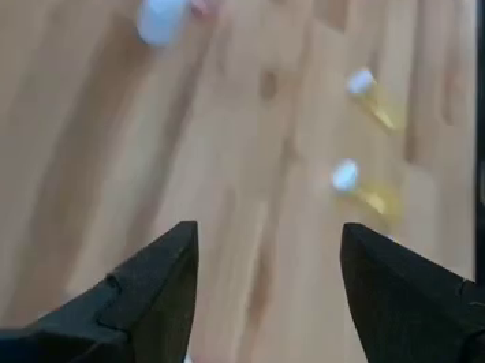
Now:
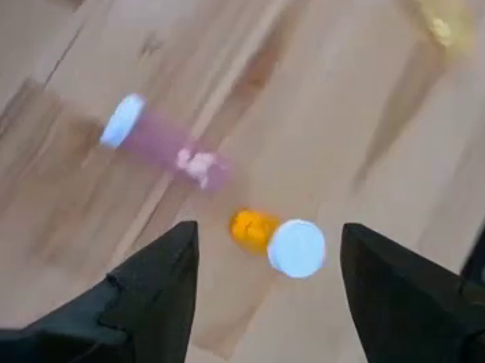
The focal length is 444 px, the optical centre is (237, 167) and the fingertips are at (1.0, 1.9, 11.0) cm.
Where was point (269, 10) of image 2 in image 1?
[252, 253]
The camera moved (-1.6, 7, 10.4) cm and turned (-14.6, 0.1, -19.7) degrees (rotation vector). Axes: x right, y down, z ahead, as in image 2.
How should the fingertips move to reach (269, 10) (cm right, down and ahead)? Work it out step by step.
Same point in image 1: (252, 253)
Lens distortion: small
Corrected for the turn = (252, 253) rotated by (14.6, -0.1, 19.7) degrees = (241, 141)
Parallax in y = 141 - 10 = 131 px
Pixels from centre = 141 - 167 = -26 px
Depth = (focal length * move down - pixels from centre * move ahead) / parallax = (444 * 7 - (-26) * 10.4) / 131 = (3108 - (-270.4)) / 131 = 3378.4 / 131 = 25.8 cm
Right of the camera = (x - centre x) * depth / focal length = (269 - 237) * 25.8 / 444 = 1.9 cm
Down from the camera = (y - centre y) * depth / focal length = (10 - 167) * 25.8 / 444 = -9.1 cm
Offset = (right, down, depth) - fingertips = (1.9, -9.1, 25.8) - (1.0, 1.9, 11.0) = (0.9, -11.0, 14.8) cm
Between the fingers? no
